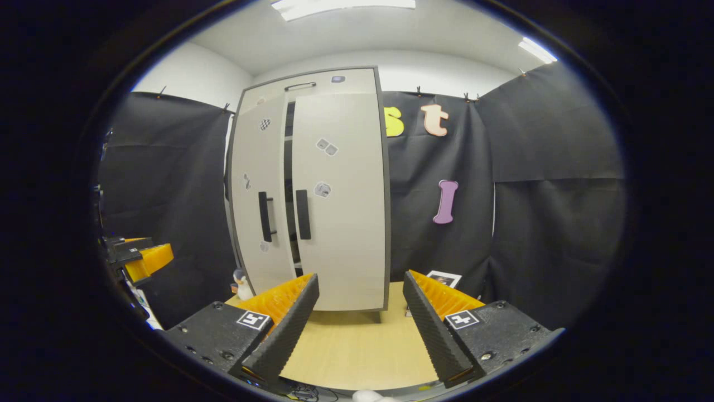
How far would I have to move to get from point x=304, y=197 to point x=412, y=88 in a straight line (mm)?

1132 mm

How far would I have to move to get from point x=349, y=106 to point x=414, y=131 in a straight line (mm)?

681 mm

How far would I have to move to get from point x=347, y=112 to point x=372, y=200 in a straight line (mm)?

296 mm

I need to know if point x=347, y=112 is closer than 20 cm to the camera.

no

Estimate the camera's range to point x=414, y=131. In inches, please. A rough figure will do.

38 in

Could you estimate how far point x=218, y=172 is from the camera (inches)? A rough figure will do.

38 in

